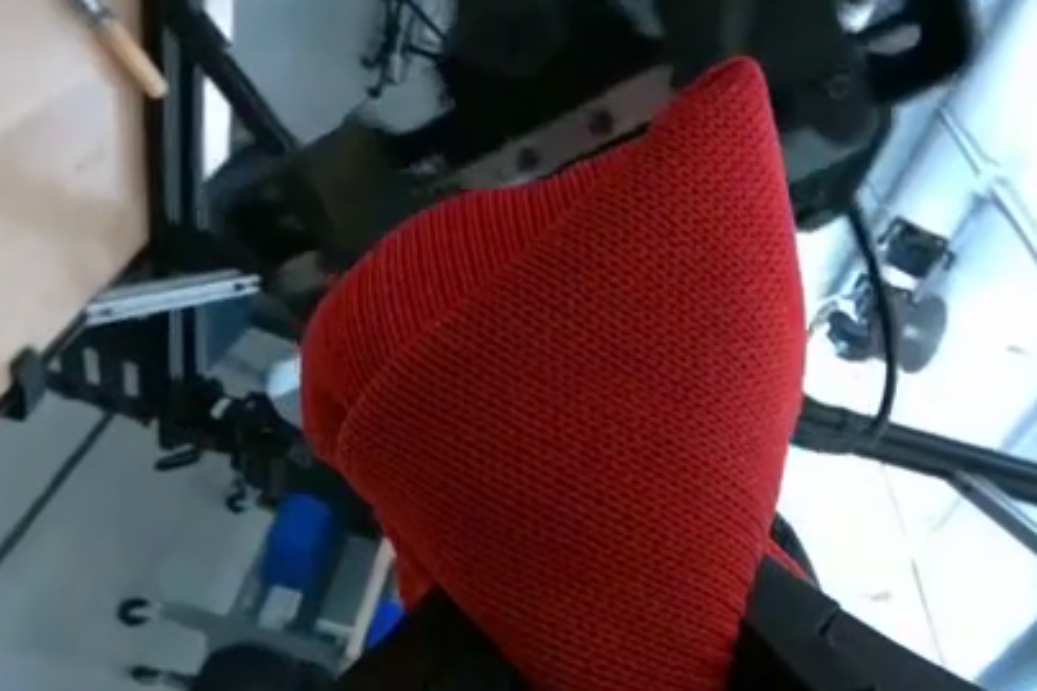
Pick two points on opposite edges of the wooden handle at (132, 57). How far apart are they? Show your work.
Physical size ≈ 6.9 cm
Opposite edges: (103, 22), (162, 93)
Size in pixels = √((162 - 103)² + (93 - 22)²) = 92 px
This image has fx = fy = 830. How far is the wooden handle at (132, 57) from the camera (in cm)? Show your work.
Depth = focal length × physical size / size in pixels = 830 × 6.9 / 92 = 62.2 cm
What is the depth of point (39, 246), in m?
0.58
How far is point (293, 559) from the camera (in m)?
3.78
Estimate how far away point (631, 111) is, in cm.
19.9
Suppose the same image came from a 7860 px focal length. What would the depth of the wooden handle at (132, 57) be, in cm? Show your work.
Depth = focal length × physical size / size in pixels = 7860 × 6.9 / 92 = 589.5 cm
